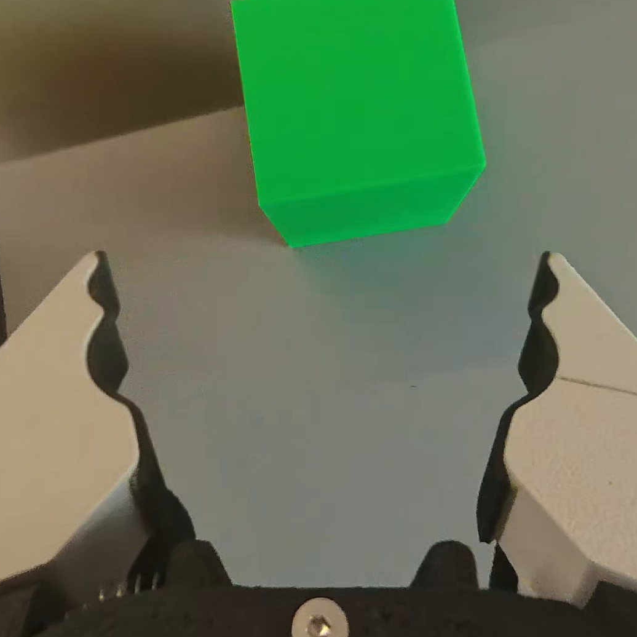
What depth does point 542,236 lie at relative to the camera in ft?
0.602

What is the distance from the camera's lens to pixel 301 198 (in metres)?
0.132

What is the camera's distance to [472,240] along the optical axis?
18.6 centimetres

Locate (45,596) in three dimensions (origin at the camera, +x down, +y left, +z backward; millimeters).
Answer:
(32, 32, -62)

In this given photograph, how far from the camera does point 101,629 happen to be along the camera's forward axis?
2.09 inches

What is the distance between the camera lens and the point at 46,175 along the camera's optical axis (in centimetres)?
20.2

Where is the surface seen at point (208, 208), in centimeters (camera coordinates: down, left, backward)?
(-4.6, 4.3, -19.6)

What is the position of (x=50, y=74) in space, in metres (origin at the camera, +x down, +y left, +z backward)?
(-0.105, 0.112, -0.203)

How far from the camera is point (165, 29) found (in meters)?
0.199

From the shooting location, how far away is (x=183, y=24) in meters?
0.199

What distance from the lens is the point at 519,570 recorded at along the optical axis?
74mm

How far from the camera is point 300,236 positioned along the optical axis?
0.574 ft
